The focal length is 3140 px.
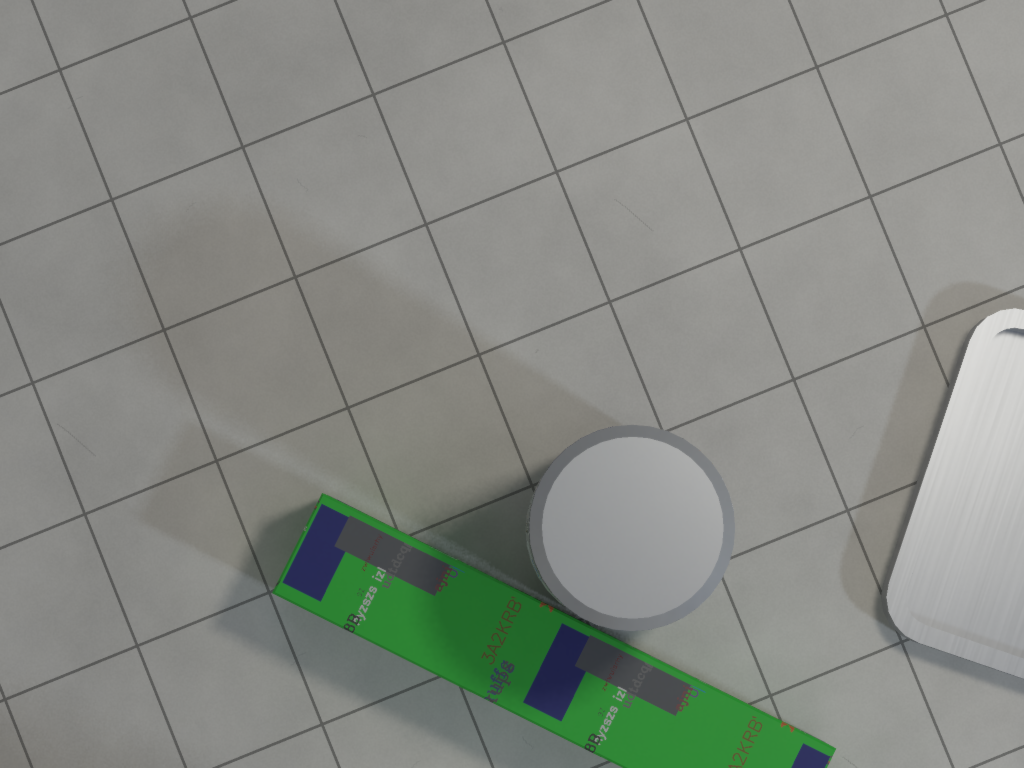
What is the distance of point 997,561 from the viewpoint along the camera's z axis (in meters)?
1.119

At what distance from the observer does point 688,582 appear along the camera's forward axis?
99.9 centimetres

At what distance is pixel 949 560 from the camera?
1.119 meters

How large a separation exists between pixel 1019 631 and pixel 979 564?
28 mm

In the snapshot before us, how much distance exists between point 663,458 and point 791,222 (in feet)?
0.525

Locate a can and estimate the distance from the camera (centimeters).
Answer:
(630, 528), 100.0 centimeters

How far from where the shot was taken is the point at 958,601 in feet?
3.669

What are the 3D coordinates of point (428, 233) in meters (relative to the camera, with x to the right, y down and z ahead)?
(-0.030, -0.054, 1.128)

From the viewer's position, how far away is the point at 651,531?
1.000m

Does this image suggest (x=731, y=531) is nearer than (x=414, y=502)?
Yes

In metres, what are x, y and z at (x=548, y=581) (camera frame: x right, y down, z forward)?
(0.012, 0.063, 1.002)

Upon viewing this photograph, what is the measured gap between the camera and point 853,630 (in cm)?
112.1

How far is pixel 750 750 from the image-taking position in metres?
1.075

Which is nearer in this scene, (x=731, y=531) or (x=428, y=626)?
(x=731, y=531)

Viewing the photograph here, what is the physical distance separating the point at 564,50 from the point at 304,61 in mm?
94

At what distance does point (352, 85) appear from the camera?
1130mm

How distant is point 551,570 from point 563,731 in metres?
0.096
